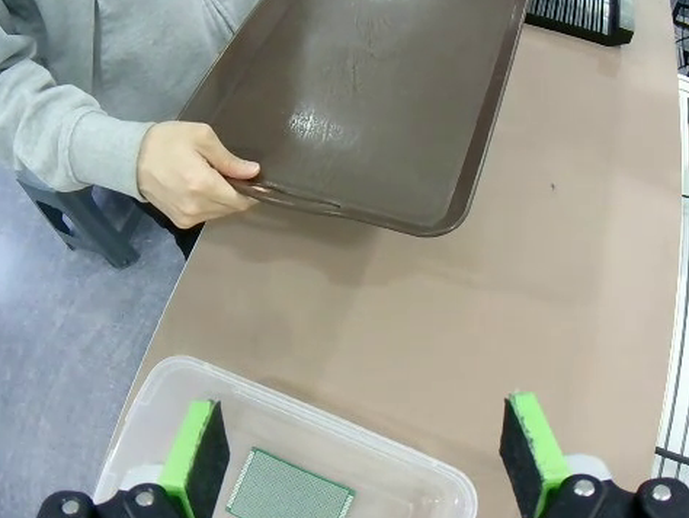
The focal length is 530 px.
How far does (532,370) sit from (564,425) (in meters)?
0.072

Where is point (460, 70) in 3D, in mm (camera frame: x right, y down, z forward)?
(112, -184, 482)

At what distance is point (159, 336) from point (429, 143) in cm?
38.2

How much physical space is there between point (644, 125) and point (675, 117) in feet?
0.214

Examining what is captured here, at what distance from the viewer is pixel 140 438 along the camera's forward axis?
0.475 metres

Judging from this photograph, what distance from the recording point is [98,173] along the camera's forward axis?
1.439 ft

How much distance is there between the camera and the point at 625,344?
541mm

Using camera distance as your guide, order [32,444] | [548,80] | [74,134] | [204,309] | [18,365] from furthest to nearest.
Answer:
[18,365] > [32,444] > [548,80] > [204,309] > [74,134]

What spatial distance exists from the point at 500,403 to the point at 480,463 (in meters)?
0.068

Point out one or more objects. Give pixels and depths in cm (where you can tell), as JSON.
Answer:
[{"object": "clear box", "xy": [336, 422]}, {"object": "tray", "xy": [364, 80], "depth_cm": 50.0}]

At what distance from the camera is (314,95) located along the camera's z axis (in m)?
0.505

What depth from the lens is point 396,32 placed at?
1.699 feet

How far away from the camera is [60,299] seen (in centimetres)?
154.2

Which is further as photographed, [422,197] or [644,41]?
[644,41]

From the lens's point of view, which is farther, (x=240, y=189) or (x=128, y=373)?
(x=128, y=373)

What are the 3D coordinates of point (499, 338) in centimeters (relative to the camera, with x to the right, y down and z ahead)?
(17.1, 8.8, 56.0)

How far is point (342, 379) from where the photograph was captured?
55.8cm

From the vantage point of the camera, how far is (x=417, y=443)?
524mm
